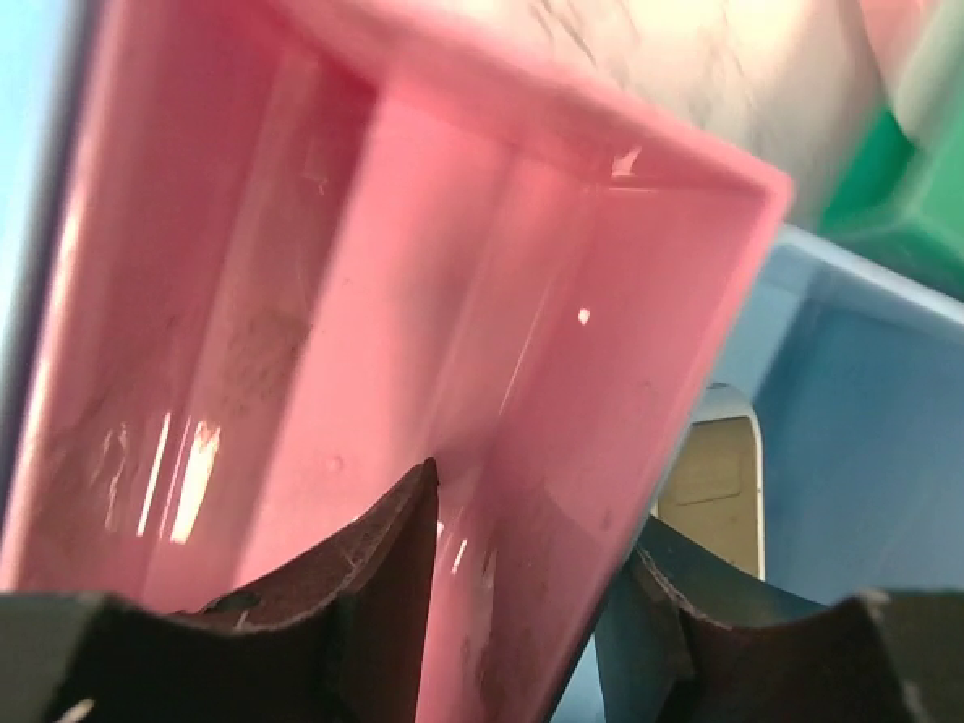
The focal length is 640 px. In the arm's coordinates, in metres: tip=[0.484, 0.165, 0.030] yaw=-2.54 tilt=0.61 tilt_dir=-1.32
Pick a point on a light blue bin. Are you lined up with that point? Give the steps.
Light blue bin: at (895, 396)
Where the gripper would land if lowered straight down: (507, 478)
Error right in the picture ≈ 0.095 m
Error up in the picture ≈ 0.016 m
Picture right, in the arm's axes = (cos(yaw), sin(yaw)) = (cos(-2.54), sin(-2.54)) = (-0.824, -0.566)
Picture up, in the arm's axes = (-sin(yaw), cos(yaw)) = (0.566, -0.824)
Move = error right · picture right + error up · picture up = 0.095 · (-0.824, -0.566) + 0.016 · (0.566, -0.824) = (-0.069, -0.067) m
New position = tip + move = (0.484, 0.165) + (-0.069, -0.067) = (0.415, 0.098) m
Length of the move = √((-0.069)² + (-0.067)²) = 0.096 m
Lined up (within 0.02 m)? 0.096 ≥ 0.02, so no
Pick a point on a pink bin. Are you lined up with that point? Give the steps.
Pink bin: at (365, 242)
Where the gripper would land if lowered straight down: (507, 478)
Error right in the picture ≈ -0.029 m
Error up in the picture ≈ 0.054 m
Picture right, in the arm's axes = (cos(yaw), sin(yaw)) = (cos(-2.54), sin(-2.54)) = (-0.824, -0.566)
Picture up, in the arm's axes = (-sin(yaw), cos(yaw)) = (0.566, -0.824)
Move = error right · picture right + error up · picture up = -0.029 · (-0.824, -0.566) + 0.054 · (0.566, -0.824) = (0.054, -0.028) m
New position = tip + move = (0.484, 0.165) + (0.054, -0.028) = (0.538, 0.137) m
Length of the move = √(0.054² + (-0.028)²) = 0.061 m
Lined up (within 0.02 m)? 0.061 ≥ 0.02, so no
